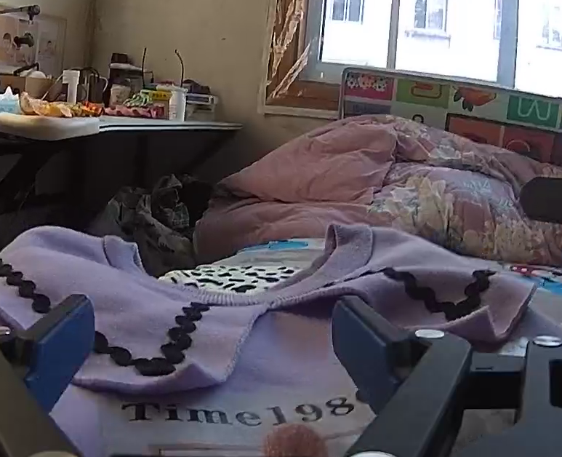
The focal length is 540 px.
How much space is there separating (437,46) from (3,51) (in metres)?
1.37

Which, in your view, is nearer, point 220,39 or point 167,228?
point 167,228

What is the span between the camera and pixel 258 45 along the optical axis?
1.76 meters

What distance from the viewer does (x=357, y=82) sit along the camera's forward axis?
1.63 m

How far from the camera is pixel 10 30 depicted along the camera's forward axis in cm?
141.3

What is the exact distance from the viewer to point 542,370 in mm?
83

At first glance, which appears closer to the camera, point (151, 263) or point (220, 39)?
point (151, 263)

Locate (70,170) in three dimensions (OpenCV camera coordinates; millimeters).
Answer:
(-788, -212, 1928)

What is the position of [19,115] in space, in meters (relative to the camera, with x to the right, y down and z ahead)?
(-0.489, -0.209, 0.921)

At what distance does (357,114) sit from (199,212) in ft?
1.86

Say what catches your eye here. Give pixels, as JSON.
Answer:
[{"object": "lilac sweater", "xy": [212, 332]}]

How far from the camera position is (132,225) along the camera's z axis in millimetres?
1530

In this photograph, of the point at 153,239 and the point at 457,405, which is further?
the point at 153,239

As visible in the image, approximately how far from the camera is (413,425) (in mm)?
72

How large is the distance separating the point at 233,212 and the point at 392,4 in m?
0.87

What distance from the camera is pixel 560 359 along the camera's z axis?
0.283ft

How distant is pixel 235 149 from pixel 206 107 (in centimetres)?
17.9

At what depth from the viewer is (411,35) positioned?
1658mm
